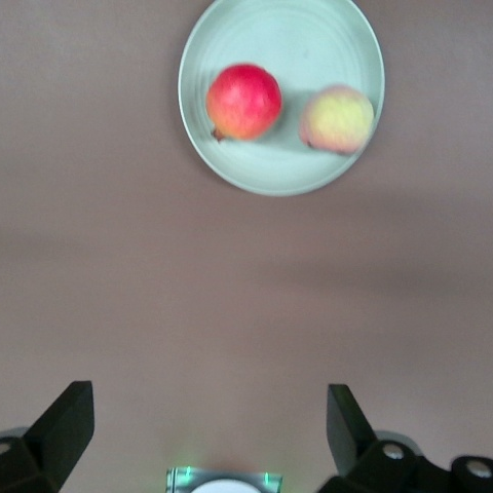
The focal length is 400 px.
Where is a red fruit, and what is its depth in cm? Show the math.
Position in the image: (242, 100)
Edge pixels: (243, 64), (245, 139)
Apparent size = √((245 − 243)² + (139 − 64)²) = 75 px
Real size ≈ 7.2 cm
Distance = focal length × real size ÷ apparent size = 400 × 7.2 ÷ 75 = 38.4 cm
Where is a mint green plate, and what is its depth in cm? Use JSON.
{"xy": [315, 45], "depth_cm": 43.4}
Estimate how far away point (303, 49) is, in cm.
43.6
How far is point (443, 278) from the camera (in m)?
0.538
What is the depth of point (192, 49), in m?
0.425
